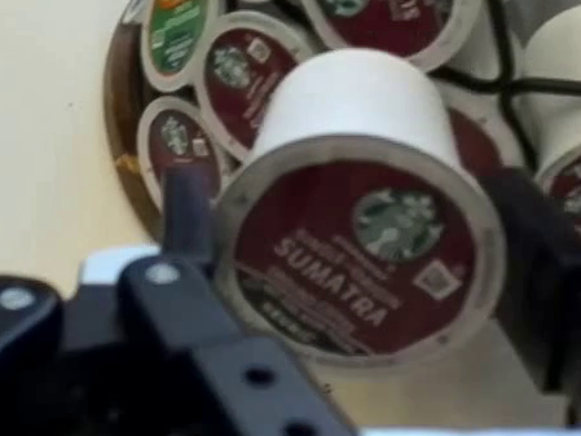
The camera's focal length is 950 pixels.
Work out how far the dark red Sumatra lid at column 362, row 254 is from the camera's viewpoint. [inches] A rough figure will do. Approximately 6 in.
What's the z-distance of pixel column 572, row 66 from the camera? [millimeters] Approximately 227 mm.
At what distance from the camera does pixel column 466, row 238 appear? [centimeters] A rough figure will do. Approximately 16 cm.
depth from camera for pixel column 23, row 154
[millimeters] Approximately 355 mm.
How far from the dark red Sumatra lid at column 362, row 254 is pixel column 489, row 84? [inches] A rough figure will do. Approximately 3 in.
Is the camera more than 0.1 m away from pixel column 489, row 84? Yes.
